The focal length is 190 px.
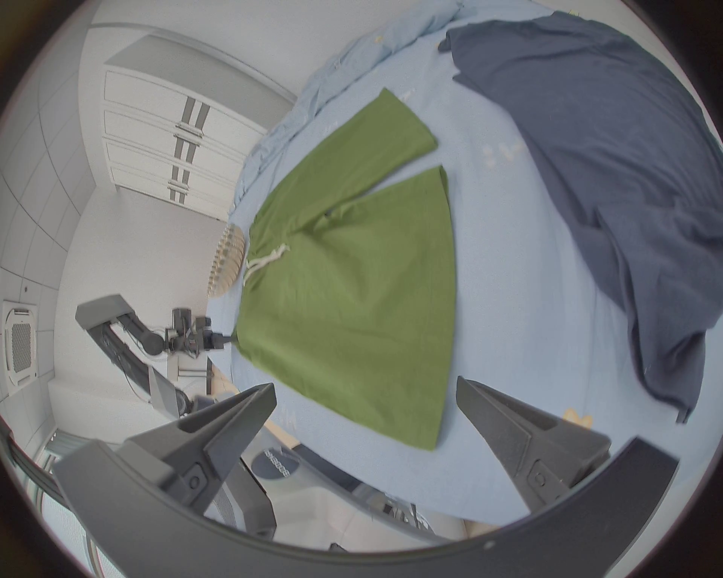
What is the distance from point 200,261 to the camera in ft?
7.901

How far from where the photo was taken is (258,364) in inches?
12.81

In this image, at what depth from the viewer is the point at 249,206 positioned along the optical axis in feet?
2.529

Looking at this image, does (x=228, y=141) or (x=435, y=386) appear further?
(x=228, y=141)

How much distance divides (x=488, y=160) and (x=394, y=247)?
0.131 m

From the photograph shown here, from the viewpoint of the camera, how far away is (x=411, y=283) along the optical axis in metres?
0.178

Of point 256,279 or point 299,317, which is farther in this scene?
point 256,279

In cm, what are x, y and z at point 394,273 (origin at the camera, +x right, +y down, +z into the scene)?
(3.4, -1.6, 19.2)

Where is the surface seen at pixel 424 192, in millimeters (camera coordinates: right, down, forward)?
(66, -100, 182)

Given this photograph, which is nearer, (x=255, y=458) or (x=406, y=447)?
(x=406, y=447)

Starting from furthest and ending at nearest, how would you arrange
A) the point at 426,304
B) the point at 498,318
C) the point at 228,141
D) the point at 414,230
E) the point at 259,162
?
the point at 228,141 → the point at 259,162 → the point at 414,230 → the point at 426,304 → the point at 498,318

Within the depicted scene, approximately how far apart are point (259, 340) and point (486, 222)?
37.5 centimetres

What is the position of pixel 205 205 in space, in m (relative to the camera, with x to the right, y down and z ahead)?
(-1.816, -0.991, 1.807)

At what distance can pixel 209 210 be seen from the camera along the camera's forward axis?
1924mm

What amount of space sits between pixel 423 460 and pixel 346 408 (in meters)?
0.092

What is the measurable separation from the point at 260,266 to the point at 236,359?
275 millimetres

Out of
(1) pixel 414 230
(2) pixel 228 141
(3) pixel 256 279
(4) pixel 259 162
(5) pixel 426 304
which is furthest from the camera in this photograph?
(2) pixel 228 141

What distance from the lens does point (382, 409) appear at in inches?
6.20

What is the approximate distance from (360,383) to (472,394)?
12.4cm

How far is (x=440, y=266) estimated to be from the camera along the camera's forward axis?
0.534 ft

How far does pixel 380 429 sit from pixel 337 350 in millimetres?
93

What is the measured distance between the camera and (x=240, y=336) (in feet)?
1.298

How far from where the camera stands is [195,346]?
1.338 feet
